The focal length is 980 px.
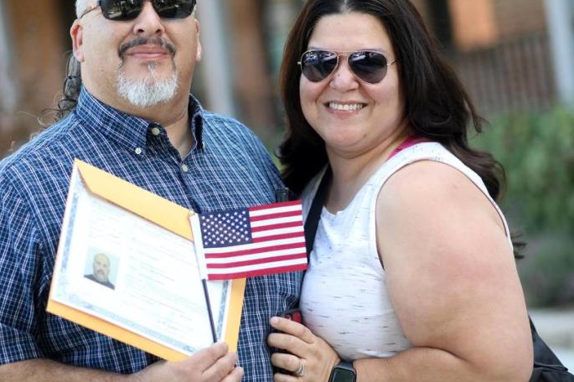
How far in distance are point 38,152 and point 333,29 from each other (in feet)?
3.01

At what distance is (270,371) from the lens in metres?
2.75

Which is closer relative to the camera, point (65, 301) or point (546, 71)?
point (65, 301)

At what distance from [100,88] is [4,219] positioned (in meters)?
0.56

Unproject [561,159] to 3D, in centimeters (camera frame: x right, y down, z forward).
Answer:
(212, -24, 765)

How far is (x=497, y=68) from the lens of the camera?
437 inches

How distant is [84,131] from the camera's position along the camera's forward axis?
9.16ft

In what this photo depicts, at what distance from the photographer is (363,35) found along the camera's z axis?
9.29 feet

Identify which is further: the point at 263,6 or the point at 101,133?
the point at 263,6

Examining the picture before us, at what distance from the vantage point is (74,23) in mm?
3134

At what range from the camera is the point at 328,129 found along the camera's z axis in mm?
2899

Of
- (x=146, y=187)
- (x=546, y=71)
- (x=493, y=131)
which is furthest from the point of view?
(x=546, y=71)

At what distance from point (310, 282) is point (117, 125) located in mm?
721

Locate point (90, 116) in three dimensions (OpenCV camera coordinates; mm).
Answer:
(-572, -218, 2827)

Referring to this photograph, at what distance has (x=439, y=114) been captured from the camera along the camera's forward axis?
2.92m

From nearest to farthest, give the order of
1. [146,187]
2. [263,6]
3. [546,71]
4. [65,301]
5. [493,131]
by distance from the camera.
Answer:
[65,301]
[146,187]
[493,131]
[546,71]
[263,6]

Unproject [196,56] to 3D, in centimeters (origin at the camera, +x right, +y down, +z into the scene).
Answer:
(-28, -42, 307)

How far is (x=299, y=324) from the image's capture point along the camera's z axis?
2.76 meters

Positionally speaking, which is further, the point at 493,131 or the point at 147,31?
the point at 493,131

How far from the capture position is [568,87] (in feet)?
29.8

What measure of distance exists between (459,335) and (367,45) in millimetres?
868

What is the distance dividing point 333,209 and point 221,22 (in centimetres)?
877

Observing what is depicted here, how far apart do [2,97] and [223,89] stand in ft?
15.3
